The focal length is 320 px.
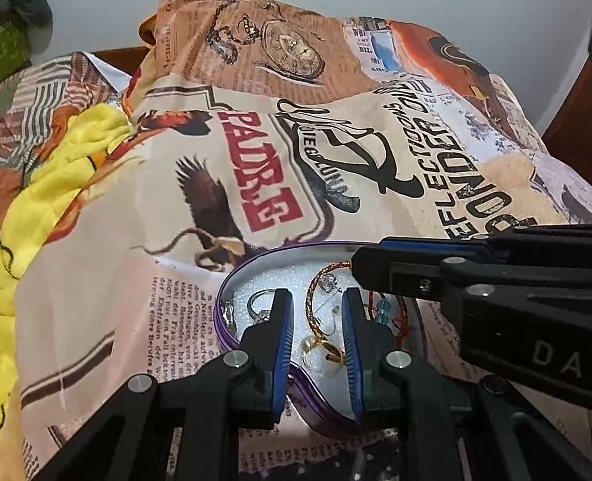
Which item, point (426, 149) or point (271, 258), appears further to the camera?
point (426, 149)

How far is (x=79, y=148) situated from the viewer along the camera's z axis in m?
0.300

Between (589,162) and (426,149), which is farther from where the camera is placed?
(589,162)

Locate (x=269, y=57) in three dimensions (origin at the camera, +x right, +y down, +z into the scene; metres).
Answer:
(-0.045, -0.281, 0.434)

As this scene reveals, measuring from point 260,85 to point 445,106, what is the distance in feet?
0.848

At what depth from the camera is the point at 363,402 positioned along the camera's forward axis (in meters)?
0.071

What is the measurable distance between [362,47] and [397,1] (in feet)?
2.787

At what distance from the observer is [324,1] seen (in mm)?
1075

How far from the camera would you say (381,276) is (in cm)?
12.2

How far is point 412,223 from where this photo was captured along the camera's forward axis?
8.85 inches

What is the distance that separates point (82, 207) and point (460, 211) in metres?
0.293

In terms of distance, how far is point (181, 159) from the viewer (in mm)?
207

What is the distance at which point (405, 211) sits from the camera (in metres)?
0.229

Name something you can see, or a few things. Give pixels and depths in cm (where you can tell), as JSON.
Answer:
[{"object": "bedspread", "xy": [371, 145], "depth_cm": 25.5}, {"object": "red beaded cord", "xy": [389, 315]}, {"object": "yellow towel", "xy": [25, 217]}, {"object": "gold ring", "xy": [322, 346]}, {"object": "braided orange bracelet", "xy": [314, 295]}, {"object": "heart-shaped purple-rimmed tin", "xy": [237, 279], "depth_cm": 15.5}]

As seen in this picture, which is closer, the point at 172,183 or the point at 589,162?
the point at 172,183

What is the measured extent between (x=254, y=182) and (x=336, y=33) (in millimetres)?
584

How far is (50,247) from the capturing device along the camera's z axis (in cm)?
17.6

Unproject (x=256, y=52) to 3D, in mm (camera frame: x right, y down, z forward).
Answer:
(-65, -281, 416)
